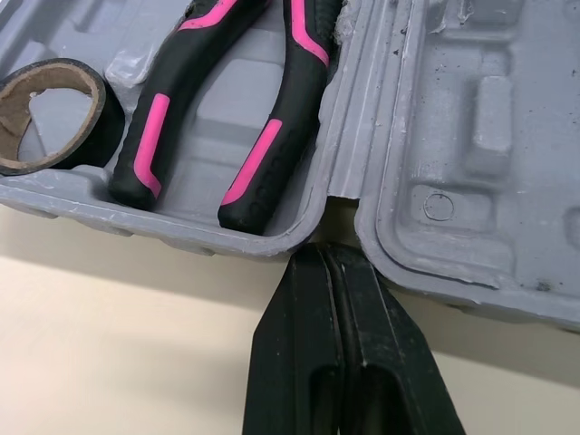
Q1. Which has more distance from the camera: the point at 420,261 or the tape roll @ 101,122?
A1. tape roll @ 101,122

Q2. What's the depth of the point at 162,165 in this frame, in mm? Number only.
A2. 101

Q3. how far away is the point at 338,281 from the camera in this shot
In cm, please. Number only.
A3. 7.6

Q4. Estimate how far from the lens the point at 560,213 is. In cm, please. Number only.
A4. 9.4

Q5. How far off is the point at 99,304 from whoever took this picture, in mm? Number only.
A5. 102

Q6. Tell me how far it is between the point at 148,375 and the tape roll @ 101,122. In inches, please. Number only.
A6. 2.9

